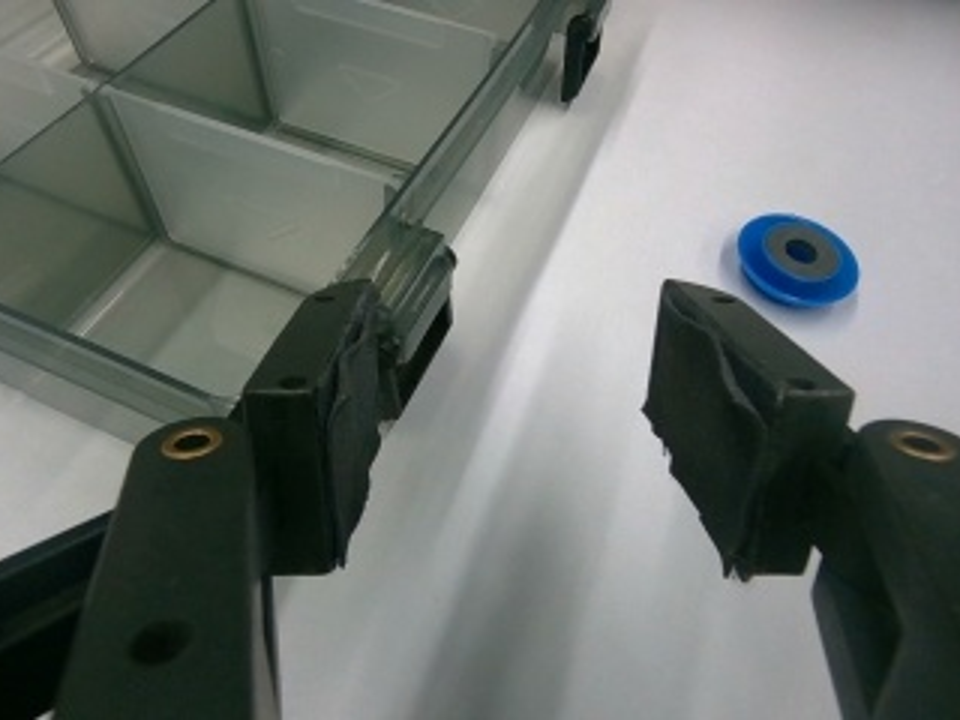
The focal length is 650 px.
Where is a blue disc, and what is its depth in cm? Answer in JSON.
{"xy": [799, 265], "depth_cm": 15.2}
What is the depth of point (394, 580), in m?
0.113
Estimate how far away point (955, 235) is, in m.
0.174
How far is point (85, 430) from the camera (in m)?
0.125
